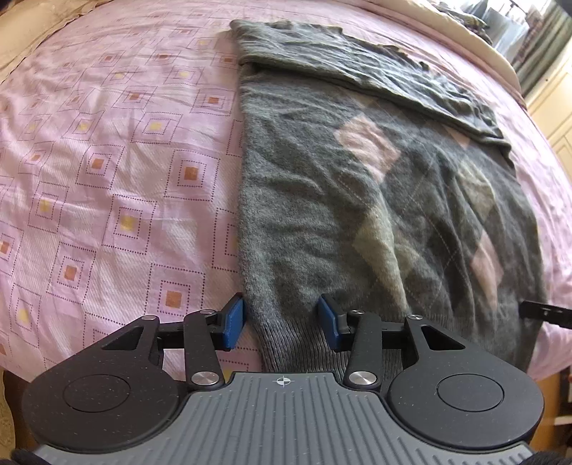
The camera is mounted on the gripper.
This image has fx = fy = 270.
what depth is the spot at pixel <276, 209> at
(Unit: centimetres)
Roughly 17.6 centimetres.
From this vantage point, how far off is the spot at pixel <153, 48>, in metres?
Roughly 0.242 metres.
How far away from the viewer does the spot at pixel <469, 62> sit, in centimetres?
Roughly 56.5 centimetres.
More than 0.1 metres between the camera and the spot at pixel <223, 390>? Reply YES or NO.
NO.
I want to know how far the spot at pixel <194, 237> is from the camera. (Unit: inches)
Roughly 6.3 inches.
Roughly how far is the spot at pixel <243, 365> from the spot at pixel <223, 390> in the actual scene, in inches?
Roughly 3.3 inches.
